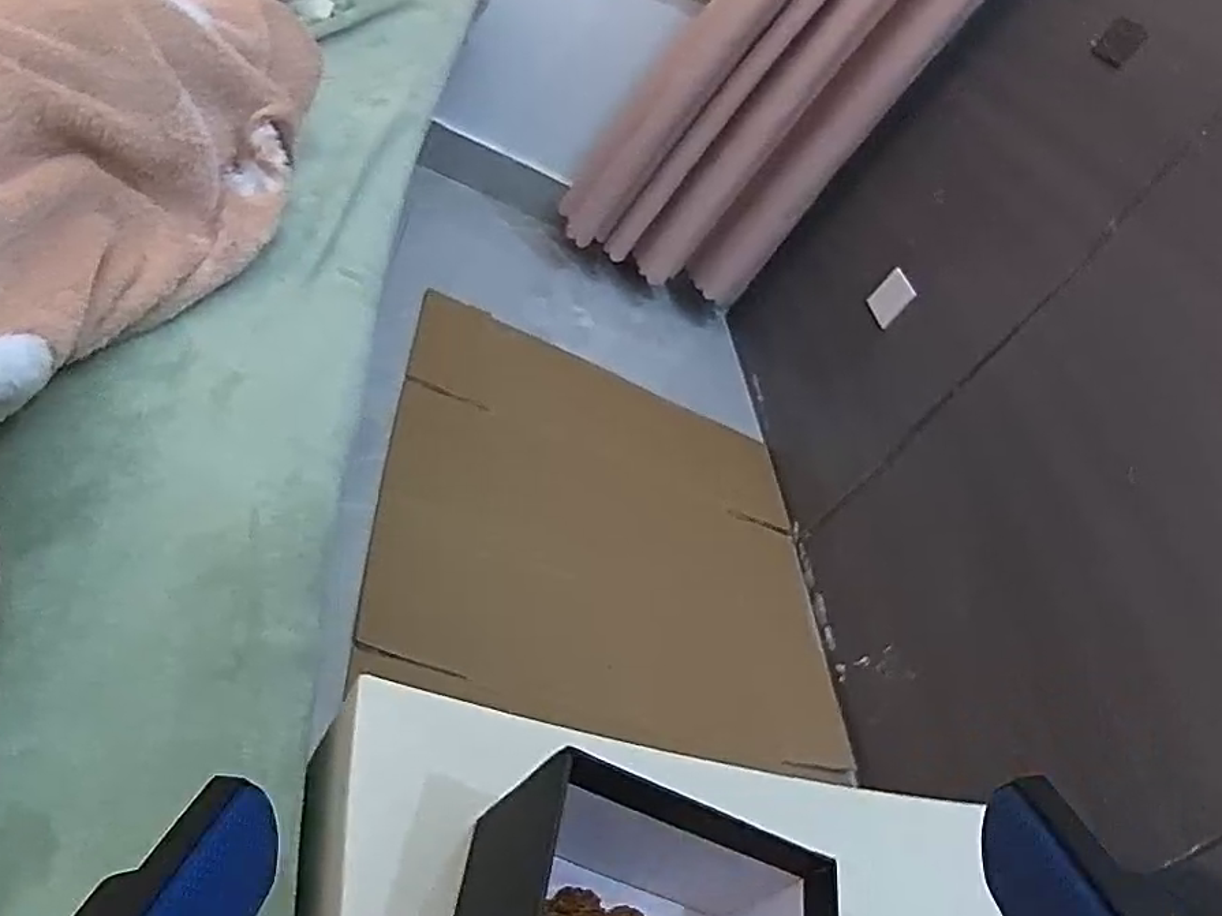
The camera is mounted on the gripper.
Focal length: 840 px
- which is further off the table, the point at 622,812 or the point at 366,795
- The one that's higher is the point at 622,812.
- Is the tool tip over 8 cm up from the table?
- yes
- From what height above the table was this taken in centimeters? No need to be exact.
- The camera is 23 cm above the table.
